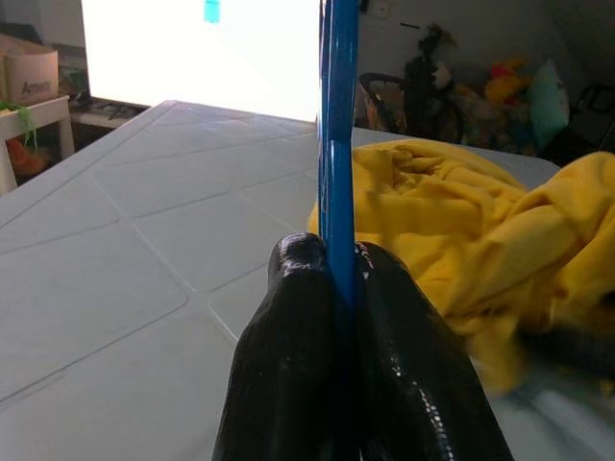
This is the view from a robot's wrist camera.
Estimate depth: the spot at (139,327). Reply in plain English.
The photo places the spot at (139,327) at a depth of 21.0 cm.

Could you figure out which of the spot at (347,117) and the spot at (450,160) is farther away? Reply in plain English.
Of the spot at (347,117) and the spot at (450,160), the camera is farther from the spot at (450,160).

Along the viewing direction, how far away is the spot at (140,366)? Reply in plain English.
From the lens, the spot at (140,366) is about 18.9 cm away.

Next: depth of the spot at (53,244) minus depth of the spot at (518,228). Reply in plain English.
Relative to the spot at (518,228), the spot at (53,244) is further back by 7.3 cm.

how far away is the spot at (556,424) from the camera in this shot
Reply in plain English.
Along the camera's viewing axis, the spot at (556,424) is 20.4 cm out.

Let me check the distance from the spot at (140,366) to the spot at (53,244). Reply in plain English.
The estimated distance from the spot at (53,244) to the spot at (140,366) is 12.7 cm.

